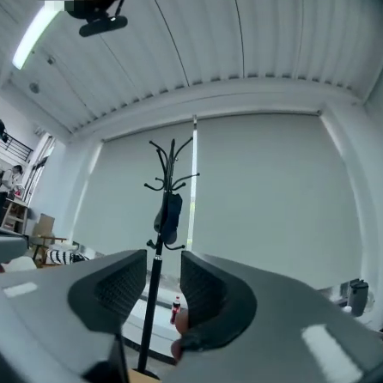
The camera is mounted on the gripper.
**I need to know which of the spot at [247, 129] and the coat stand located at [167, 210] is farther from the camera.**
spot at [247, 129]

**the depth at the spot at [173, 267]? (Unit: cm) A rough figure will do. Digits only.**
105

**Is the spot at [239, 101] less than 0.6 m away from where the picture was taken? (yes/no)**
no

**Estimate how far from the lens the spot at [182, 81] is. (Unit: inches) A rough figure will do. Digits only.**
53

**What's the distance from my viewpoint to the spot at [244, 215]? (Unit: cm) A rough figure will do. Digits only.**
109

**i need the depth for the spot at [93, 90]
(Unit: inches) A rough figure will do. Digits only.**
50

